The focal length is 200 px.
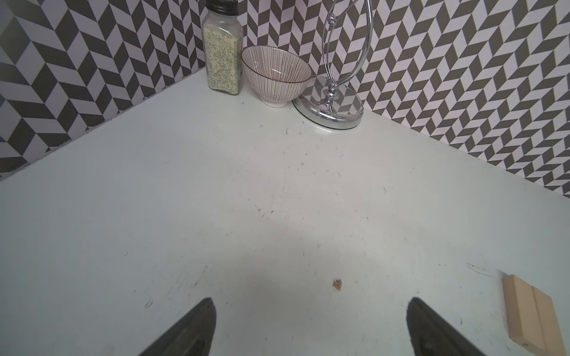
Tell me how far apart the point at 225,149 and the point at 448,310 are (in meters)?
0.33

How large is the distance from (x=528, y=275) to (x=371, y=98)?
39.1 centimetres

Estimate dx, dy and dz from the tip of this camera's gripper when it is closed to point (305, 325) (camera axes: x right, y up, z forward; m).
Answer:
(0.000, -0.060, 0.083)

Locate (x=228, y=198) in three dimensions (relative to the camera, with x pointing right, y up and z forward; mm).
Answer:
(-90, -7, 232)

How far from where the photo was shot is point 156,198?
0.21 m

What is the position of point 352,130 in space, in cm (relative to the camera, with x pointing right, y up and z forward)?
(9.1, 11.4, 38.8)

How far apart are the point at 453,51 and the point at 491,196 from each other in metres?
0.26

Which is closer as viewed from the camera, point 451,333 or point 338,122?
point 451,333

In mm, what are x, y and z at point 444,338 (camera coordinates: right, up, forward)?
(45, -45, 65)

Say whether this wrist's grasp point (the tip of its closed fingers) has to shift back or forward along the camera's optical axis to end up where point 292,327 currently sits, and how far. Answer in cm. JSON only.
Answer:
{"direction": "forward", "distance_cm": 8.0}

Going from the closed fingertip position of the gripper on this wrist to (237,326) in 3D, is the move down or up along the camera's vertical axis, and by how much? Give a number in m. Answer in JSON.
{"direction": "down", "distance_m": 0.053}

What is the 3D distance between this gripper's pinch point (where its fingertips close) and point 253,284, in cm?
10.8

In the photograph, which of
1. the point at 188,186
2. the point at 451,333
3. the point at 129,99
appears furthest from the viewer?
the point at 129,99

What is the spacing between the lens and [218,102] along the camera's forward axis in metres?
0.33

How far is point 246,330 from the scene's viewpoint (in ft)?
0.54

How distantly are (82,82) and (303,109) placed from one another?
0.987 ft

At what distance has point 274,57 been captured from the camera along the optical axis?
368mm

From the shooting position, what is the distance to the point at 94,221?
0.18m

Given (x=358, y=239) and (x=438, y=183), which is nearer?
(x=358, y=239)

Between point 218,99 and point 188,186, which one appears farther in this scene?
point 218,99

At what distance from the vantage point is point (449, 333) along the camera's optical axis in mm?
66

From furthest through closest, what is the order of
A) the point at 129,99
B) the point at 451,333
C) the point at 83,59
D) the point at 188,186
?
1. the point at 129,99
2. the point at 83,59
3. the point at 188,186
4. the point at 451,333

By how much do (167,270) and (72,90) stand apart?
0.853 ft

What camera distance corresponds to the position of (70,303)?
0.15 m

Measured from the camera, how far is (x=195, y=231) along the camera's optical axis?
0.20 meters

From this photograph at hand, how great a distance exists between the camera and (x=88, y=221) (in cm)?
18.2

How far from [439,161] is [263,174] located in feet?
1.17
